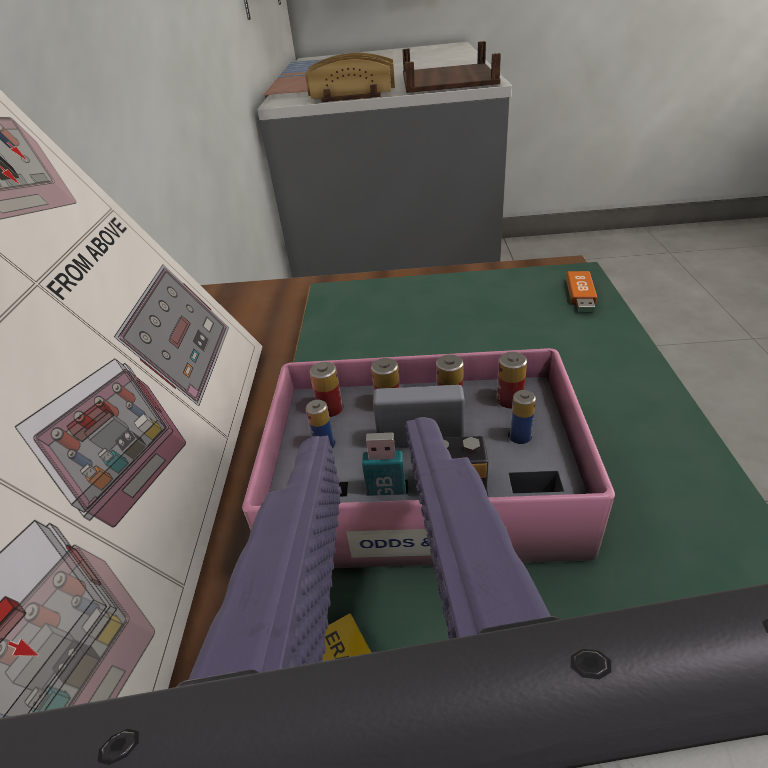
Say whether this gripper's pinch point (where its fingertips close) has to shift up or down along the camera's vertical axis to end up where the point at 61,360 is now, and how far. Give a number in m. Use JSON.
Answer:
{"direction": "up", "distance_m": 0.039}

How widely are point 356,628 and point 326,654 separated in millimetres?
15

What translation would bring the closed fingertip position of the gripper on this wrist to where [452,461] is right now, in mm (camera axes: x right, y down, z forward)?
(24, -5, -49)

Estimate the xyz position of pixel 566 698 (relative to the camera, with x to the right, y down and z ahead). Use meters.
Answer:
(0.021, 0.036, 0.061)

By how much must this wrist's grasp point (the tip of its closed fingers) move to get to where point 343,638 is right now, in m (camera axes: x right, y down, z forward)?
(-0.012, 0.076, 0.012)

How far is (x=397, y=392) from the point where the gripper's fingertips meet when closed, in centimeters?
6.1

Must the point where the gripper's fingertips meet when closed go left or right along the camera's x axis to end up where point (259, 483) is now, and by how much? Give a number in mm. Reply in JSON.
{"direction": "left", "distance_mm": 53}

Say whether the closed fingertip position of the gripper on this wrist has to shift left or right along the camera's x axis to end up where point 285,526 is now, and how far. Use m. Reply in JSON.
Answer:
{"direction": "left", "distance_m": 0.021}

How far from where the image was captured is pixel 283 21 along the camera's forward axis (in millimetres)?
1732

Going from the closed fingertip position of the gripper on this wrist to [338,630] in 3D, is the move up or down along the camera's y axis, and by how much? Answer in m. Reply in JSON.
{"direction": "down", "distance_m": 0.074}

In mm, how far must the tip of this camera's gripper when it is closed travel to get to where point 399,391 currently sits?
62

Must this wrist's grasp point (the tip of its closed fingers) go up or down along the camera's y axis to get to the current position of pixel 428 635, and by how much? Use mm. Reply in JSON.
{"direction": "down", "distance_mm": 79}

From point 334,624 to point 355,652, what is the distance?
15 millimetres

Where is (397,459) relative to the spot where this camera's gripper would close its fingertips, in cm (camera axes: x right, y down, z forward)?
(1.0, 0.6, 3.4)

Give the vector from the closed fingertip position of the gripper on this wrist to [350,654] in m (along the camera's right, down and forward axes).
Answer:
(-0.009, 0.079, 0.007)

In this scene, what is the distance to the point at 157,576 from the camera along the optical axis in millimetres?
246

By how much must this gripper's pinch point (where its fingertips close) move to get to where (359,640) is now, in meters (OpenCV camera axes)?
(-0.006, 0.076, 0.011)

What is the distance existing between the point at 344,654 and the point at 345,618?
0.01 meters

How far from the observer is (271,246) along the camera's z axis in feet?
4.48

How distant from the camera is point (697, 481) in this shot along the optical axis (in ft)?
0.92
